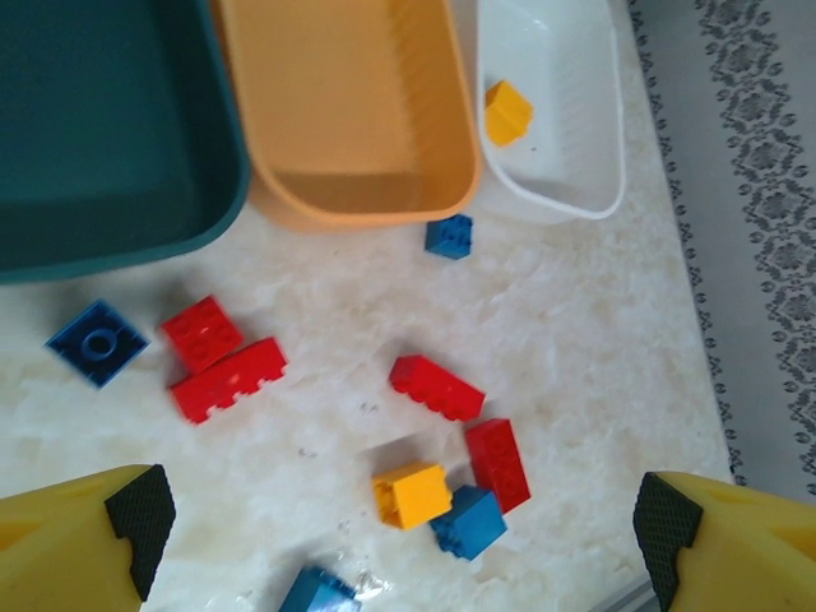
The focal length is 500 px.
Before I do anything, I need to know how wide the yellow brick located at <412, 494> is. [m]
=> Roughly 0.050 metres.
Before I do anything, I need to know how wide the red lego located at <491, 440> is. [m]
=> Roughly 0.036 metres.
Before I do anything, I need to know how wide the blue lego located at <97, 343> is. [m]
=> Roughly 0.032 metres.
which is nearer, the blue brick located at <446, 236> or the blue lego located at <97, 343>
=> The blue lego is closer.
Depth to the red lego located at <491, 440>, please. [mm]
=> Depth: 376 millimetres.
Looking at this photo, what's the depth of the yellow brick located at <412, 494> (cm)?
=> Its depth is about 32.2 centimetres.
